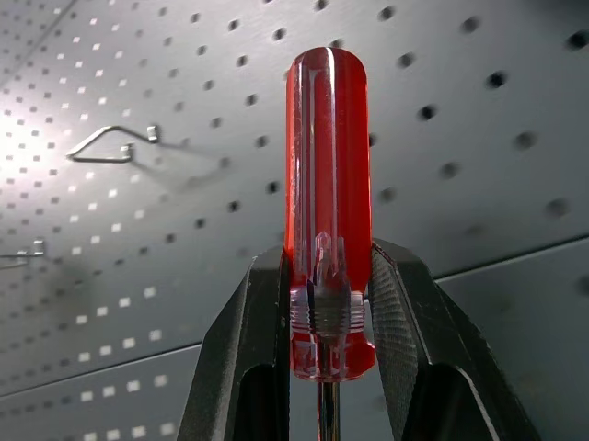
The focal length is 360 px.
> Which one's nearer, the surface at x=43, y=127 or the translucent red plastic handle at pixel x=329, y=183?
The translucent red plastic handle at pixel x=329, y=183, I think.
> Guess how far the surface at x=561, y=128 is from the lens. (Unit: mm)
110 mm or so.
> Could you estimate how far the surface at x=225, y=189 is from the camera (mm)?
Roughly 178 mm from the viewpoint.
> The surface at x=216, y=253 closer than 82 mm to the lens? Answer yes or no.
no
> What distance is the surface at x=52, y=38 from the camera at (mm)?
Approximately 301 mm.
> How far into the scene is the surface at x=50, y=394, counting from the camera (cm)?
Looks like 24.0 cm.
